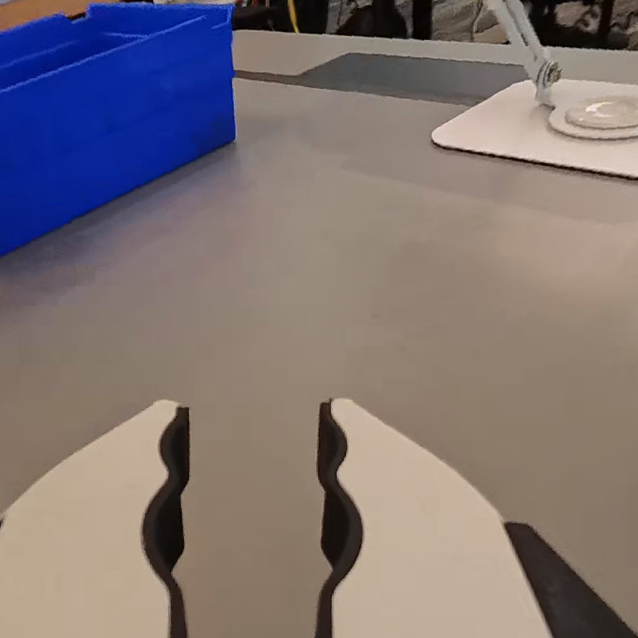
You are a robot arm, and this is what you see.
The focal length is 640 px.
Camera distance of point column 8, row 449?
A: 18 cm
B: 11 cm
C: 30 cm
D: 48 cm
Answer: C: 30 cm
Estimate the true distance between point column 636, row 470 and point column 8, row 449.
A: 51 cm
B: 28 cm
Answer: B: 28 cm
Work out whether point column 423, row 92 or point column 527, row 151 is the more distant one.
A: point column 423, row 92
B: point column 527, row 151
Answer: A: point column 423, row 92
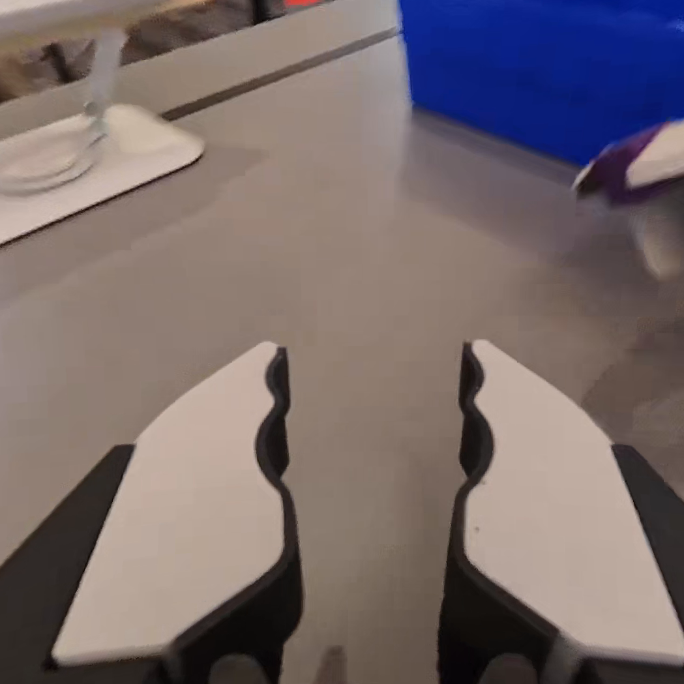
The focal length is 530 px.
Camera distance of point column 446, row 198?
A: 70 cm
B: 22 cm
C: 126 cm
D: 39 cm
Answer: D: 39 cm
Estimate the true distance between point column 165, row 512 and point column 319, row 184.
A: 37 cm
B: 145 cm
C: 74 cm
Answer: A: 37 cm
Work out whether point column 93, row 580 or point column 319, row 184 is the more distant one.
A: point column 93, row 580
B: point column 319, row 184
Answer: B: point column 319, row 184
